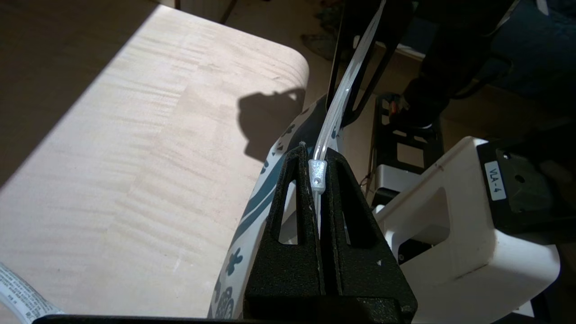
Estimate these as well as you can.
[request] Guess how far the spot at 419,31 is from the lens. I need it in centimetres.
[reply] 124.8cm
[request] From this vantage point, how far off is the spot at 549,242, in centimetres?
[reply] 23.1cm
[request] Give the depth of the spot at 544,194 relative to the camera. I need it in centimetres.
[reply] 24.7cm
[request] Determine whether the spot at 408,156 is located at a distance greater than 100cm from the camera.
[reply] No
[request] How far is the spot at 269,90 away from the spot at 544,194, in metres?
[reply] 0.282m
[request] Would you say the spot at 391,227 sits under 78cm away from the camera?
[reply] Yes
